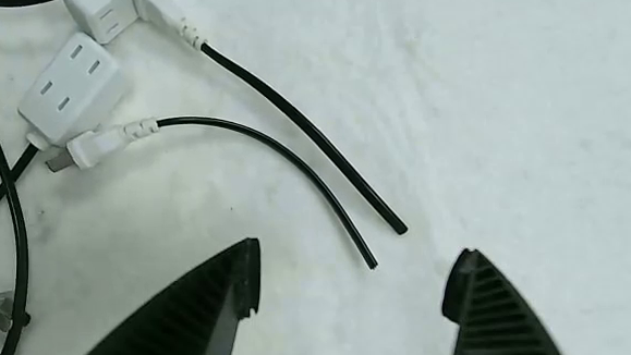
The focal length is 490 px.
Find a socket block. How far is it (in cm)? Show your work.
Position in the image: (71, 85)
Edges: (42, 135), (108, 52)
Apparent size = sqrt((108 - 42)^2 + (135 - 52)^2) = 106 px
Physical size ≈ 4.8 cm
Depth = focal length * physical size / apparent size = 490 * 4.8 / 106 = 22.2 cm
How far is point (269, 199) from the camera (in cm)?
22.7
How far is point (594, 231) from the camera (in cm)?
21.4
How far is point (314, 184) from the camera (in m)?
0.226
